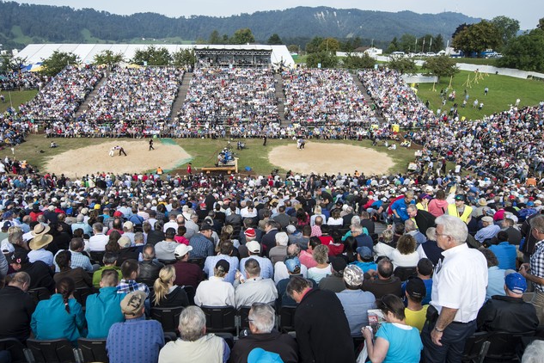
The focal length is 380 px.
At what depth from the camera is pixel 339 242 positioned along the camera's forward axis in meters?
9.42

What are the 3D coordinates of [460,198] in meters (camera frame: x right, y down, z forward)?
(6.27, 0.58, 12.82)

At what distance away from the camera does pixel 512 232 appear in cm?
861

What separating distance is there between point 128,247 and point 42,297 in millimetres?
1987

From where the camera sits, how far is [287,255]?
730 cm

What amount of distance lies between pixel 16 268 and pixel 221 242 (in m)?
3.61

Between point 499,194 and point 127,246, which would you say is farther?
point 499,194

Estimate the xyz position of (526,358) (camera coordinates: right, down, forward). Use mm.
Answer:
(1955, 1362, 2885)

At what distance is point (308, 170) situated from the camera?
89.5 feet

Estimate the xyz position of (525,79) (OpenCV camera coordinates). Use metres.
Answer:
(35.65, -14.21, 55.69)

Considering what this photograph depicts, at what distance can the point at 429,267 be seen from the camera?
17.6 ft

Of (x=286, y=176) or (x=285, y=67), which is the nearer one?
(x=286, y=176)

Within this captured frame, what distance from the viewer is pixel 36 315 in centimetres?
463

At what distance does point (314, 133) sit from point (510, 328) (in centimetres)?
3240

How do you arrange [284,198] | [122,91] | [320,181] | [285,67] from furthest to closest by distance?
[285,67], [122,91], [320,181], [284,198]

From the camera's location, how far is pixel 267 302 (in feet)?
17.8

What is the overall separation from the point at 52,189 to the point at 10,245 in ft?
48.9

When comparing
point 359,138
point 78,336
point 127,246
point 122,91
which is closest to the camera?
point 78,336

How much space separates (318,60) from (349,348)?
6597 centimetres

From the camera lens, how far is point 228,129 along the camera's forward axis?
37.1 m

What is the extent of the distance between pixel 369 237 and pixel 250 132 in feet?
95.3

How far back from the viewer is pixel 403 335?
3.79m

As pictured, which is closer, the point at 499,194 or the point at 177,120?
the point at 499,194
